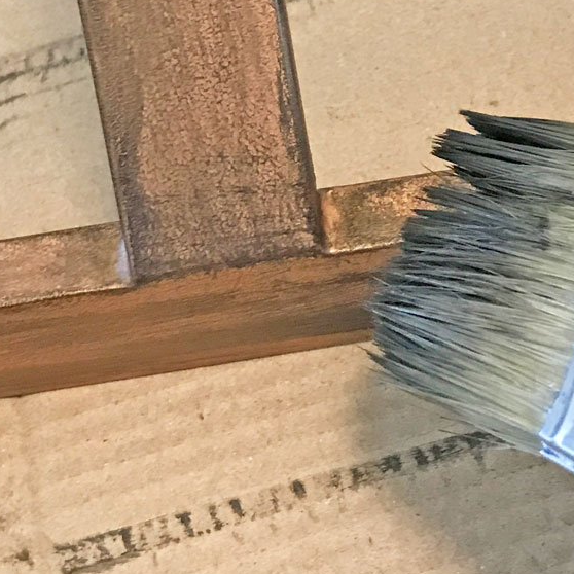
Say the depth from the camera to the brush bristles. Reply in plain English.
The depth of the brush bristles is 34.4cm.
